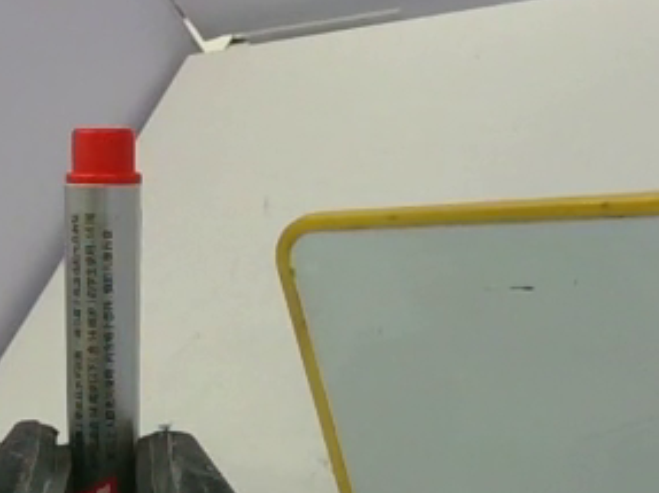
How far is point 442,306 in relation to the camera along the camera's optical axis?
0.354 metres

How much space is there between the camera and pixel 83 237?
13.4cm

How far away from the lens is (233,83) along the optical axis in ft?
2.881

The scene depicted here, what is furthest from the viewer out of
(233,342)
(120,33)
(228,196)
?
(120,33)

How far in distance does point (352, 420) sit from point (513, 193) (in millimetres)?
273

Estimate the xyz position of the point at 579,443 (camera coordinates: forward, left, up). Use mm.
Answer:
(347, -80, -66)

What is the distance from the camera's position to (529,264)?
331 mm

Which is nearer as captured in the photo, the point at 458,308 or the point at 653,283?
the point at 653,283

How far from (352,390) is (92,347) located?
0.262 metres

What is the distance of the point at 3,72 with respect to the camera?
0.799m

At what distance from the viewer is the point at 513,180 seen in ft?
2.103

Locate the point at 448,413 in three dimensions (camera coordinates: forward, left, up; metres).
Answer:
(0.371, -0.041, -0.061)

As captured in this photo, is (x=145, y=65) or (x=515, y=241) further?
(x=145, y=65)

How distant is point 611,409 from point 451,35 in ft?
1.588

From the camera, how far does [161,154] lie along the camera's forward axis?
0.861 metres

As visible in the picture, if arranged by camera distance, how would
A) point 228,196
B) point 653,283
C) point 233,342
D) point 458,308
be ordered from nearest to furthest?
point 653,283 → point 458,308 → point 233,342 → point 228,196

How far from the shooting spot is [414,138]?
71.3 centimetres

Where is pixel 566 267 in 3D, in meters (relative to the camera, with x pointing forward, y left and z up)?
(0.325, -0.070, -0.007)

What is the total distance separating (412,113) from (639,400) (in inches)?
16.90

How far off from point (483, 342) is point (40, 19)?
0.604 meters

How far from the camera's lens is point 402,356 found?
0.372 m

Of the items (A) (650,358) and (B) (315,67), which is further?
(B) (315,67)

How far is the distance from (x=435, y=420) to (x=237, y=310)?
0.318m
